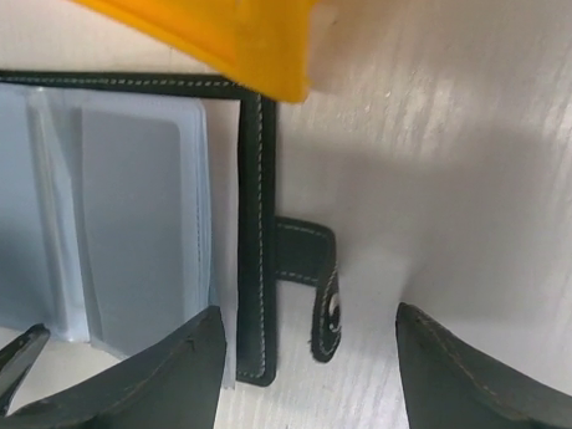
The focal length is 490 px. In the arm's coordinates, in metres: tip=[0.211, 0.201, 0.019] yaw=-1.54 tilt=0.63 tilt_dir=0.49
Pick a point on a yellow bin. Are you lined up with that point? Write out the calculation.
Yellow bin: at (260, 32)
Where the gripper would land, going straight down: (314, 305)
Gap right in the image ≈ 0.001 m
Gap up in the image ≈ 0.075 m
Image right, in the arm's axes = (cos(yaw), sin(yaw)) = (cos(-1.54), sin(-1.54)) = (0.031, -1.000)
Image up, in the arm's axes = (-sin(yaw), cos(yaw)) = (1.000, 0.031)
Move = gap right × image right + gap up × image up = 0.001 × (0.031, -1.000) + 0.075 × (1.000, 0.031) = (0.075, 0.001) m
Target = tip + move = (0.211, 0.201) + (0.075, 0.001) = (0.286, 0.202) m
Length of the move = √(0.075² + 0.001²) = 0.075 m
Lined up (within 0.02 m)? 0.075 ≥ 0.02, so no
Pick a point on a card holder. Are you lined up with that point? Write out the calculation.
Card holder: at (280, 248)
Where the gripper would land, going straight down: (314, 305)
Gap right in the image ≈ -0.013 m
Gap up in the image ≈ 0.016 m
Image right, in the arm's axes = (cos(yaw), sin(yaw)) = (cos(-1.54), sin(-1.54)) = (0.031, -1.000)
Image up, in the arm's axes = (-sin(yaw), cos(yaw)) = (1.000, 0.031)
Move = gap right × image right + gap up × image up = -0.013 × (0.031, -1.000) + 0.016 × (1.000, 0.031) = (0.016, 0.013) m
Target = tip + move = (0.211, 0.201) + (0.016, 0.013) = (0.227, 0.214) m
Length of the move = √(0.016² + 0.013²) = 0.021 m
Lined up (within 0.02 m)? 0.021 ≥ 0.02, so no
